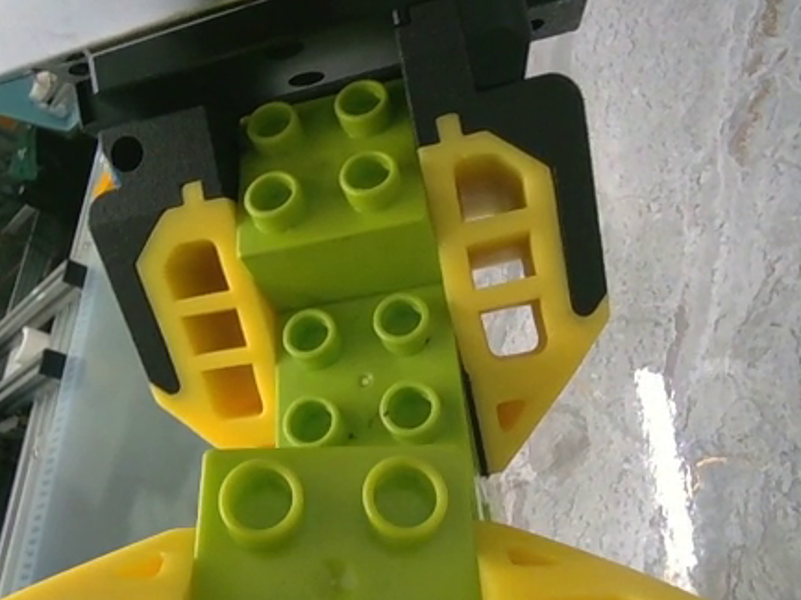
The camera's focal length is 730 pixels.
Operator: Scanning this photo from top to bottom, which of the lime-green lego brick at [306, 578] or the separate lime-green brick at [333, 226] do you reach last?
Robot: The lime-green lego brick.
Operator: When painting this scene from back to front, would the lime-green lego brick at [306, 578] be painted after the separate lime-green brick at [333, 226]?
Robot: Yes.
